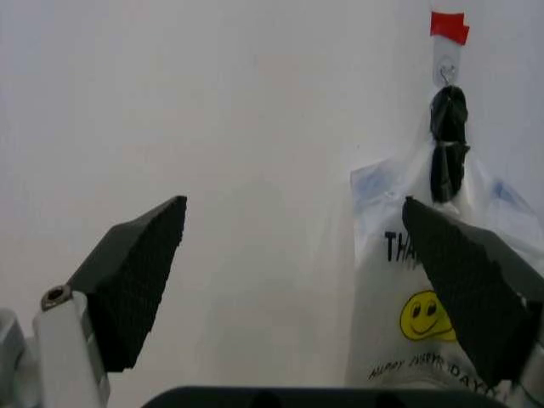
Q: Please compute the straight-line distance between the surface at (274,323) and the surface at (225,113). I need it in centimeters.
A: About 25cm apart.
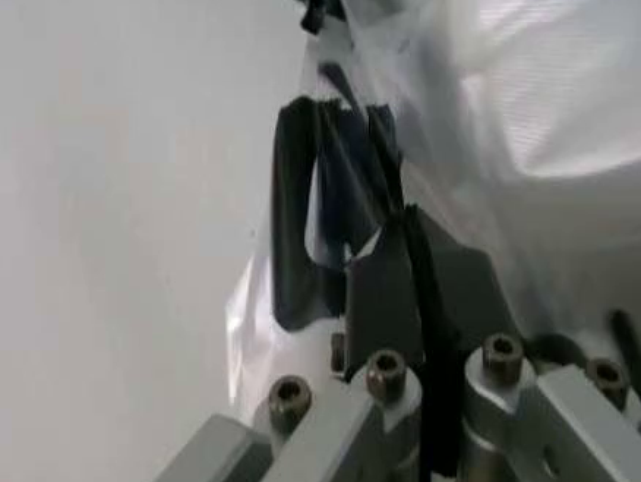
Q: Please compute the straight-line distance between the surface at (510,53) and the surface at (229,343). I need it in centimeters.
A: About 21cm apart.
